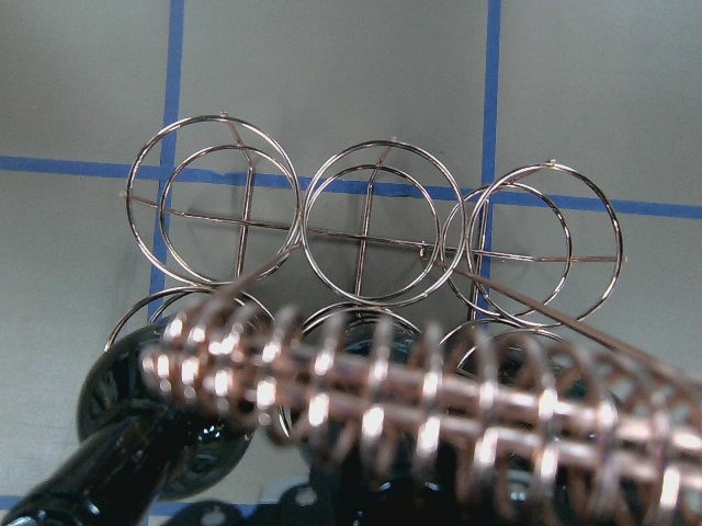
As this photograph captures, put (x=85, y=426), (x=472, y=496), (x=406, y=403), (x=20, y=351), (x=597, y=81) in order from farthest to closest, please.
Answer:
(x=597, y=81) → (x=20, y=351) → (x=85, y=426) → (x=406, y=403) → (x=472, y=496)

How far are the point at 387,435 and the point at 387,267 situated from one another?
22.7cm

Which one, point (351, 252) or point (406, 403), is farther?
point (351, 252)

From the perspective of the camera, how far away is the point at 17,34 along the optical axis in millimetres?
361

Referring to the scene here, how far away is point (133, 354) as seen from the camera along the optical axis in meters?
0.196

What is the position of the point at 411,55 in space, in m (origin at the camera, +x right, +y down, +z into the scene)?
(0.041, -0.153, 0.379)

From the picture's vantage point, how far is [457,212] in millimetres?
375

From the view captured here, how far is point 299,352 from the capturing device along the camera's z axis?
16.4cm

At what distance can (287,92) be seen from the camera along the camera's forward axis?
372 millimetres

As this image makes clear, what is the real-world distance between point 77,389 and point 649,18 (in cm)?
51.2

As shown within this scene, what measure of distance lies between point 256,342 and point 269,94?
249 millimetres

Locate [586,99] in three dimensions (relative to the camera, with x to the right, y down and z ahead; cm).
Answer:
(17.5, -12.3, 38.7)

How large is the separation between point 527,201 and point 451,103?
0.304 feet

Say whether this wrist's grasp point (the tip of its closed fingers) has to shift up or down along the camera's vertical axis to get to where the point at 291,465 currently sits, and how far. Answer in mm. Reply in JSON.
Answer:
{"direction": "down", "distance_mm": 88}

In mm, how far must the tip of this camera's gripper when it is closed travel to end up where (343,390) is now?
24

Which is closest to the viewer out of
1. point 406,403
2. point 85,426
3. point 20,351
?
point 406,403

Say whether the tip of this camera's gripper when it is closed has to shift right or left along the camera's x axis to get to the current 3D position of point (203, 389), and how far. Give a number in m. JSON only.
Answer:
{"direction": "left", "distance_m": 0.066}

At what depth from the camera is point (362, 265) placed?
37.0cm

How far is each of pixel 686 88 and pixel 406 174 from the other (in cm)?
24.1

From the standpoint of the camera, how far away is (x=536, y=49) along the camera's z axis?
1.266 feet

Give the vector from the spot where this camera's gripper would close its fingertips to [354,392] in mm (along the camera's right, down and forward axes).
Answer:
(-12, -18, 0)

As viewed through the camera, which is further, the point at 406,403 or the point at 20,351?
the point at 20,351

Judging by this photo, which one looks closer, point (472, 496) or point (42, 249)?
point (472, 496)

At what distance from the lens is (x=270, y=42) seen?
0.373m

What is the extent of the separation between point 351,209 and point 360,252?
1.27 inches

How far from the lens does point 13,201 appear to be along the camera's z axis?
0.357 metres

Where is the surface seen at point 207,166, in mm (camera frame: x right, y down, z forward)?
(-108, -68, 367)
